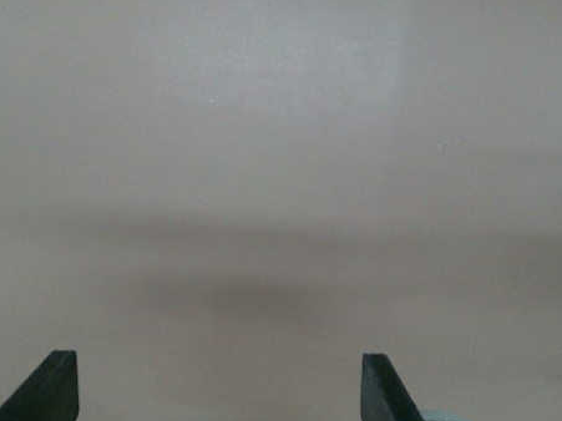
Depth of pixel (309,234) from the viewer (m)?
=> 0.585 m
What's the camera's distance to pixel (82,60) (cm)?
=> 52.6 cm
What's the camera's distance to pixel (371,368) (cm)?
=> 15.3 cm
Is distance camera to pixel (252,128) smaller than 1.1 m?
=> Yes
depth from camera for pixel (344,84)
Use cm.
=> 55.2 cm
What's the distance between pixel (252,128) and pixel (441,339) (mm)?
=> 351 mm
